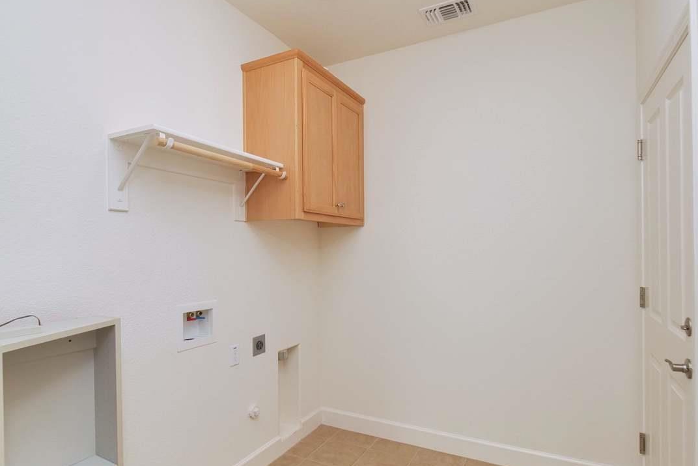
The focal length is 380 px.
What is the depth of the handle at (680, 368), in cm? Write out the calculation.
Edges: (665, 362), (691, 362)
Actual size ≈ 9.1 cm
Size in the image = 691 − 665 = 26 px
Distance = focal length × actual size ÷ size in the image = 380 × 9.1 ÷ 26 = 133.0 cm
